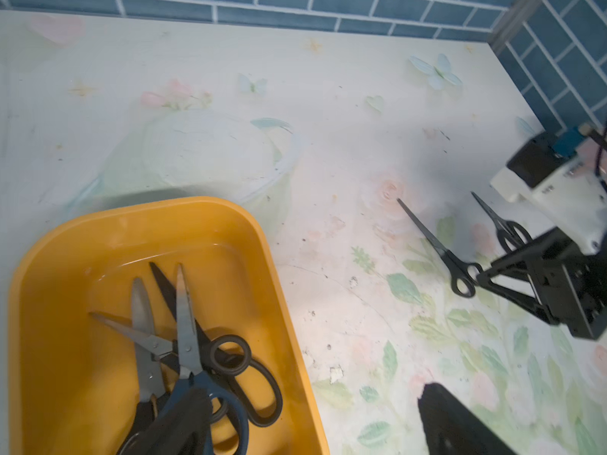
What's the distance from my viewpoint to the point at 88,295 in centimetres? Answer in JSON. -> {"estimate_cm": 22.3}
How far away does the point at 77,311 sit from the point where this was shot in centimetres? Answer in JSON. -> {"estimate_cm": 21.1}
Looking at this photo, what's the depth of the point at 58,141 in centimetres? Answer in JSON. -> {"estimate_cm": 27.8}
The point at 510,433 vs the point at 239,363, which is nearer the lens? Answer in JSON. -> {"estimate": "point at 239,363"}
